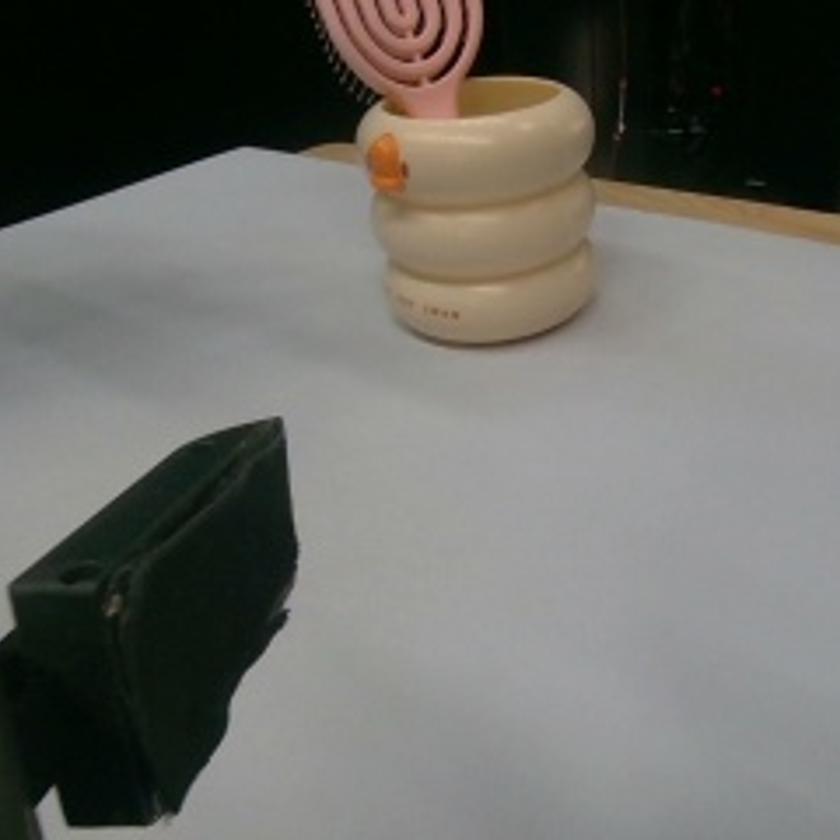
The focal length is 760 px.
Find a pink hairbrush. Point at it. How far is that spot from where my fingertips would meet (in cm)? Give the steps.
Where the fingertips would meet: at (594, 463), depth ≈ 11.2 cm
Pink hairbrush: at (404, 43), depth ≈ 30.7 cm
Forward = object depth − fingertip depth = 30.7 − 11.2 = 19.5 cm
Right of the fingertips ≈ -6.1 cm
Down from the fingertips ≈ -15.8 cm
Total distance = √(forward² + right² + down²) = √(19.5² + (-6.1)² + (-15.8)²) = 25.8 cm
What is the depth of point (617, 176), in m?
1.653
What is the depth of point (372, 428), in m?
0.299
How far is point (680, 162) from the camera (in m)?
1.861
